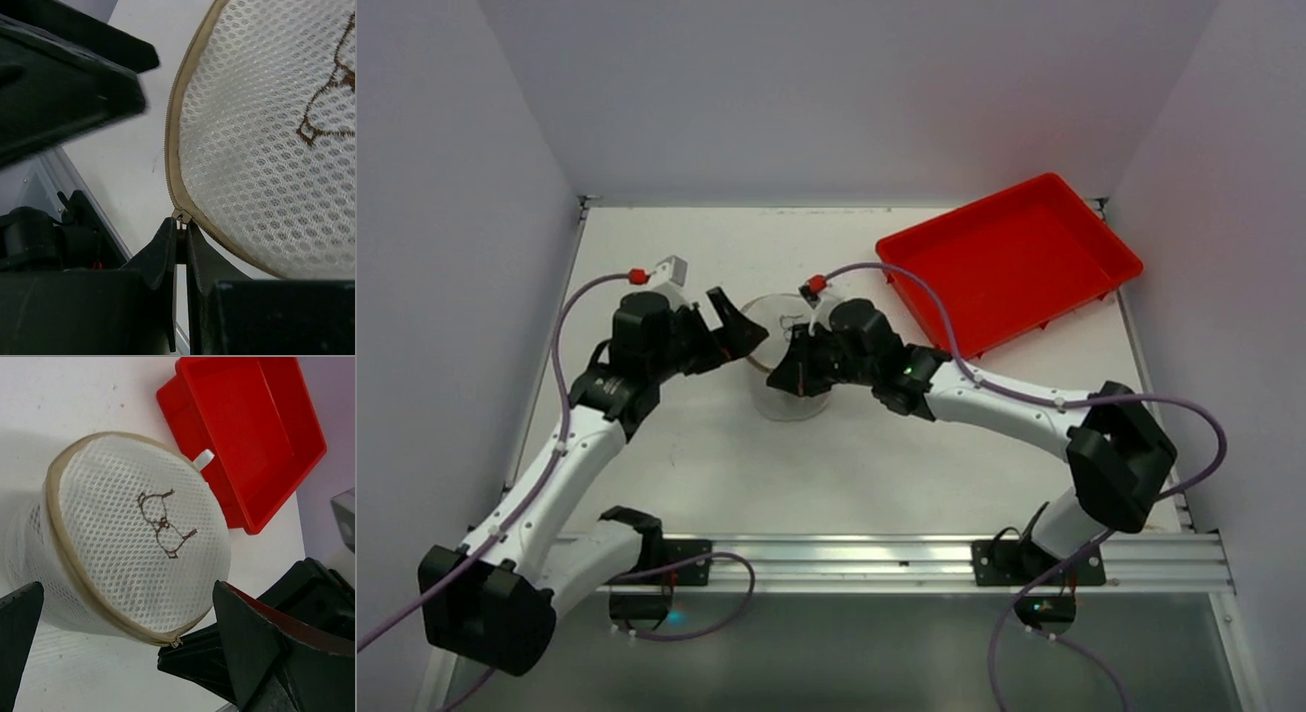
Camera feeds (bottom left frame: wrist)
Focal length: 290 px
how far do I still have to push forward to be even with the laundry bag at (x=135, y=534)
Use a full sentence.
The forward offset of the laundry bag at (x=135, y=534) from the gripper's fingertips along the gripper's axis is 5 centimetres.
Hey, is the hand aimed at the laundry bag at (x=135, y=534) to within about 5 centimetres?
yes
